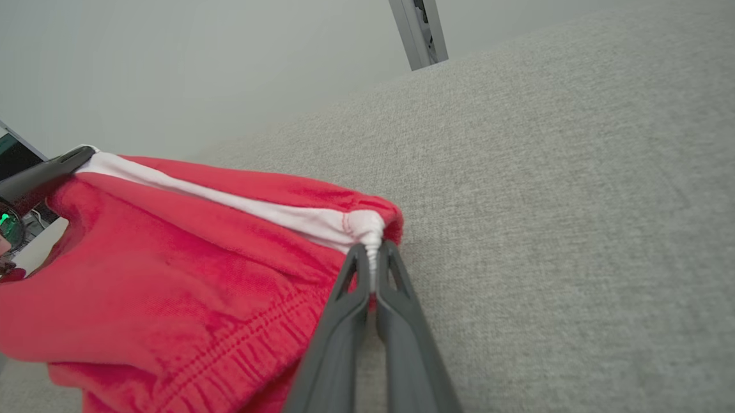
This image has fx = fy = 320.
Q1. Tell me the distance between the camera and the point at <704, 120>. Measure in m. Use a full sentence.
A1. The point at <704, 120> is at a depth of 0.118 m.

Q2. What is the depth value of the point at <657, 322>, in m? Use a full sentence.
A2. As far as I can tell, the point at <657, 322> is 0.079 m from the camera.

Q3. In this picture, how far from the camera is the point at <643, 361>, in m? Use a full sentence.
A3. The photo places the point at <643, 361> at a depth of 0.075 m.

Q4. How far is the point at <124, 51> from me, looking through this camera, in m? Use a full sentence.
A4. The photo places the point at <124, 51> at a depth of 0.612 m.

